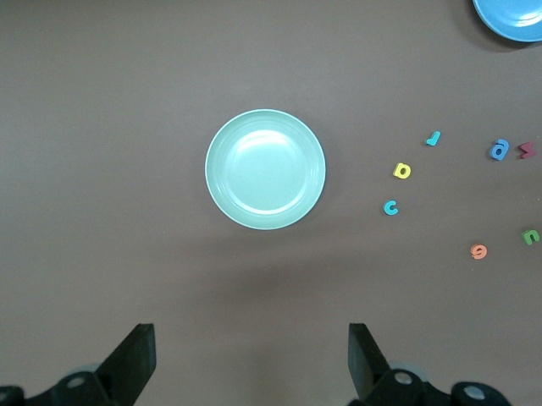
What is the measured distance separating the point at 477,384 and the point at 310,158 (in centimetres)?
46.9

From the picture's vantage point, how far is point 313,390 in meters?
0.624

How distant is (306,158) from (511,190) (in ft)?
1.194

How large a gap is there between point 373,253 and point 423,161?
18.0 centimetres

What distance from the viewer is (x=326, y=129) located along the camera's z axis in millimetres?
553

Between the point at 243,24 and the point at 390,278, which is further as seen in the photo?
the point at 390,278

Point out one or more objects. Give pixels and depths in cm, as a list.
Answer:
- green plate [265, 168]: 55.7 cm

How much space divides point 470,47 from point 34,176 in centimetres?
76.7

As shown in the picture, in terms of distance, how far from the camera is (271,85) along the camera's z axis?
1.778 ft

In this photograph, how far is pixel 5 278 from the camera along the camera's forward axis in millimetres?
590

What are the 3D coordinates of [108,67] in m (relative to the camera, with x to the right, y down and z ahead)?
(-0.272, -0.230, 0.537)

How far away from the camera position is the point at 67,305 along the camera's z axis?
0.598 meters

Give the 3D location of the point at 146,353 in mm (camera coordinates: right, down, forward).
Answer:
(-55, 64, 141)

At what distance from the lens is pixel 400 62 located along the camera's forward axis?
1.762 feet

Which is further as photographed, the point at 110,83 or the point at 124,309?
the point at 124,309

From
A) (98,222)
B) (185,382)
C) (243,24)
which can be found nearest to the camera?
(243,24)

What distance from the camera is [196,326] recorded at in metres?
0.605

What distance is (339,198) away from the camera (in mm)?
570
